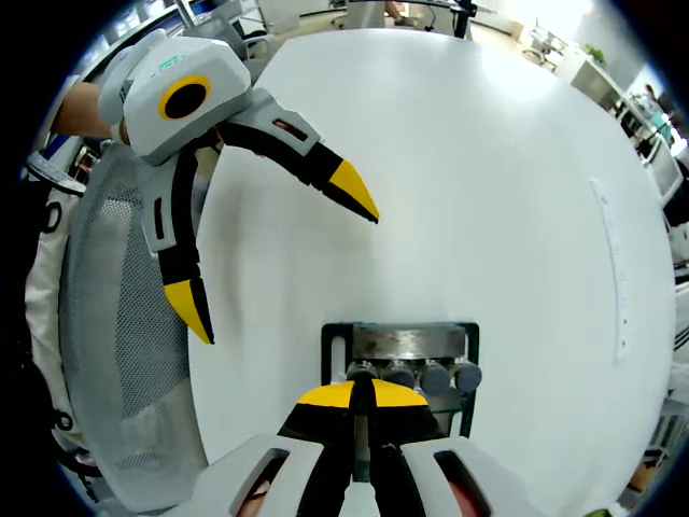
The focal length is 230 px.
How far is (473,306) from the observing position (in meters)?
0.19

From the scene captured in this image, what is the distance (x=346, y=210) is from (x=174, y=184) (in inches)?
5.94

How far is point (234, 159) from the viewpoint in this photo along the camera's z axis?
0.24 m

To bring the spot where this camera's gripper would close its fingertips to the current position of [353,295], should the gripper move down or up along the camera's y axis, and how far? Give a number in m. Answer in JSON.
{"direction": "up", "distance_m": 0.043}

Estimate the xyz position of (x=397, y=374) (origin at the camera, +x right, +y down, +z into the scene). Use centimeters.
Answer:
(2.5, 6.0, 12.6)

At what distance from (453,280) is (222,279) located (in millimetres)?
226

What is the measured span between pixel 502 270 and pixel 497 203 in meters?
0.07

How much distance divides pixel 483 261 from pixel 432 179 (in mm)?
97

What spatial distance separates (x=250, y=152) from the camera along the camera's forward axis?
0.23 metres

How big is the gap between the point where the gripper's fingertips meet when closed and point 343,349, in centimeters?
6.4

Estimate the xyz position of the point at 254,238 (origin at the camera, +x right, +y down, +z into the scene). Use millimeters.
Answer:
(-101, -36, 213)

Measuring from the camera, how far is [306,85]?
0.839ft

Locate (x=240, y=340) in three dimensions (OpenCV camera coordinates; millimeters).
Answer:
(-111, 64, 196)

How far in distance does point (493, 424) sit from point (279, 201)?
319 millimetres

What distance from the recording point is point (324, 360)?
0.605 ft

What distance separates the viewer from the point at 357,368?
5.33 inches

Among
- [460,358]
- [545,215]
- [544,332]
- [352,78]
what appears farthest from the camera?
[352,78]

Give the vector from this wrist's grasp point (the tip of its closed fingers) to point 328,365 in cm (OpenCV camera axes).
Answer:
(-2.7, 1.6, 5.8)

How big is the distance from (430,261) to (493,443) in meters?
0.21

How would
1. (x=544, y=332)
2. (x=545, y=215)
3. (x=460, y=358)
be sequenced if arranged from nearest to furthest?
(x=460, y=358), (x=544, y=332), (x=545, y=215)

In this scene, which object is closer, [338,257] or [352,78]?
[338,257]

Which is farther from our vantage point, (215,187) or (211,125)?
(215,187)

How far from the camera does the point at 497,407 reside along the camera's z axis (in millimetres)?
167

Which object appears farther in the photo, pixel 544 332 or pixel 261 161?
pixel 261 161

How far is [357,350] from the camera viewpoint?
5.75 inches

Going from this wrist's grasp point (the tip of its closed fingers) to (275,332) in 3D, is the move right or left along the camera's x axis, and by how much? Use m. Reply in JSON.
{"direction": "left", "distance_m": 0.077}

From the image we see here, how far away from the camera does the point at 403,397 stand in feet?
0.28
